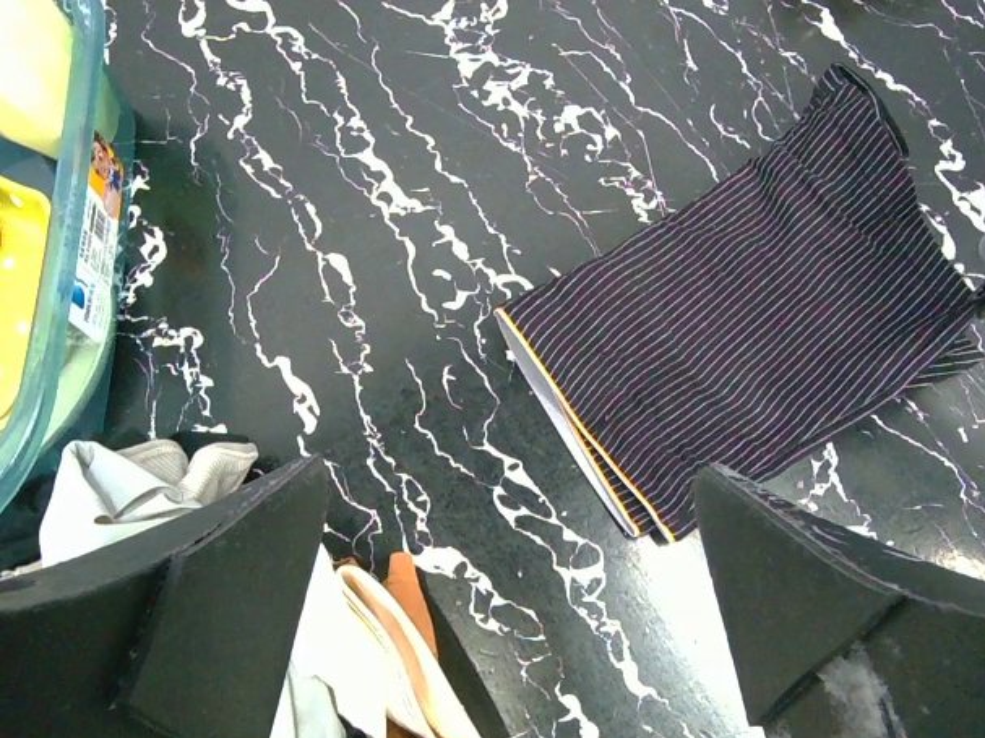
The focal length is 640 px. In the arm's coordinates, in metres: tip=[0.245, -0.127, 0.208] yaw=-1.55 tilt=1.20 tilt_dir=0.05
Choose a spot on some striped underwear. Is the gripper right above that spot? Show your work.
Striped underwear: at (766, 315)
Going straight down, the gripper lands at: (534, 552)
Offset right in the image: about 0.134 m
Offset up in the image: about 0.135 m
Image right, in the arm's axes = (cos(yaw), sin(yaw)) = (cos(-1.55), sin(-1.55)) = (0.021, -1.000)
Image up, in the arm's axes = (-sin(yaw), cos(yaw)) = (1.000, 0.021)
Move = offset right * image right + offset up * image up = 0.134 * (0.021, -1.000) + 0.135 * (1.000, 0.021) = (0.138, -0.131) m
Target = tip + move = (0.245, -0.127) + (0.138, -0.131) = (0.383, -0.258) m
Length of the move = sqrt(0.138^2 + (-0.131)^2) = 0.190 m
Lined up (within 0.02 m)? 0.190 >= 0.02, so no
